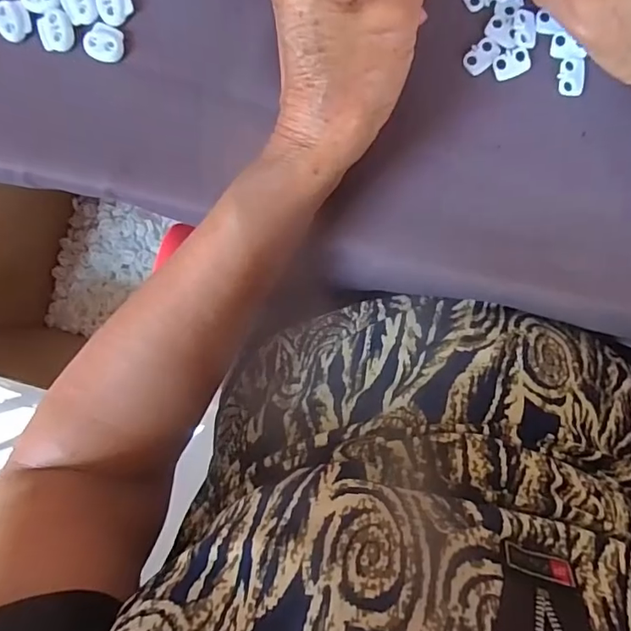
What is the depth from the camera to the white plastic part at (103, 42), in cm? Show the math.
Edge pixels: (82, 42), (124, 43)
Real span across the line of sight ≈ 2.4 cm
Span in pixels = √((124 − 82)² + (43 − 42)²) = 42 px
Focal length ≈ 510 px
Distance = focal length × real span / span in pixels = 510 × 2.4 / 42 = 29.1 cm
